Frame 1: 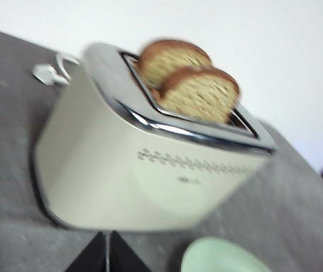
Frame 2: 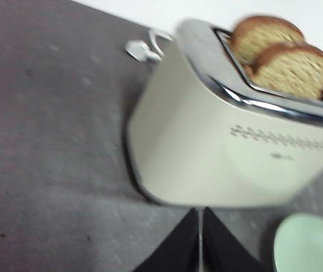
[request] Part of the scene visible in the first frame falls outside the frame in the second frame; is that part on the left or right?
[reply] Right.
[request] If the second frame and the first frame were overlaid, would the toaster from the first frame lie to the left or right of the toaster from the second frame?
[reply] Left.
